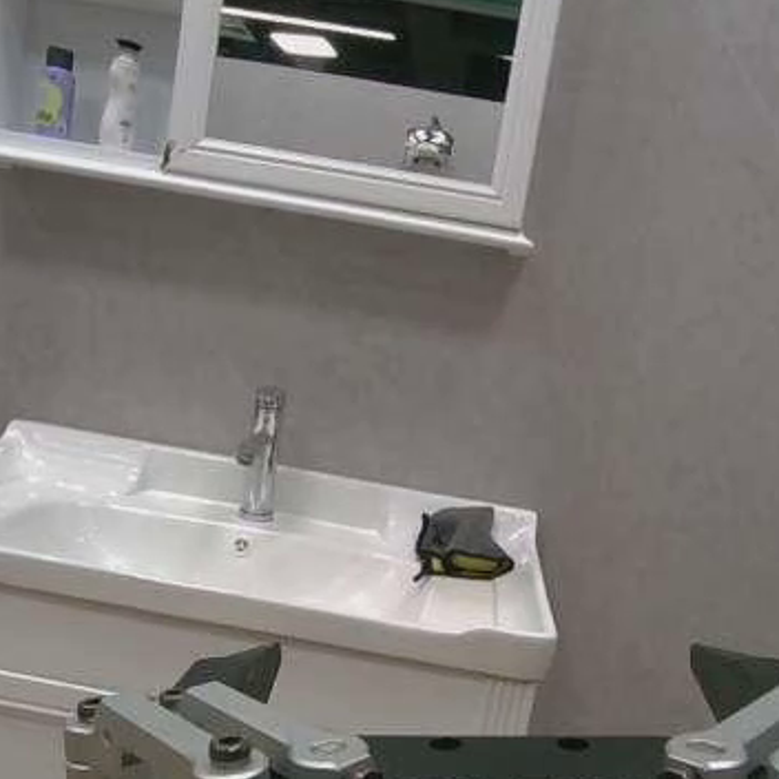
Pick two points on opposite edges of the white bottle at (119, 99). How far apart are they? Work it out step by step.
Physical span ≈ 14.0 cm
Opposite edges: (115, 146), (126, 40)
Span in the image = sqrt((126 - 115)^2 + (146 - 40)^2) = 107 px
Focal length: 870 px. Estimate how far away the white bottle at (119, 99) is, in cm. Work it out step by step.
Depth = focal length * physical span / span in the image = 870 * 14.0 / 107 = 113.8 cm
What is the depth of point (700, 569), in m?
1.30
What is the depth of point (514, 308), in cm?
125.3
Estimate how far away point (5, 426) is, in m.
1.31
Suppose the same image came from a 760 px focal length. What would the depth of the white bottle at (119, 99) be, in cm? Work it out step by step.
Depth = focal length * physical span / span in the image = 760 * 14.0 / 107 = 99.4 cm
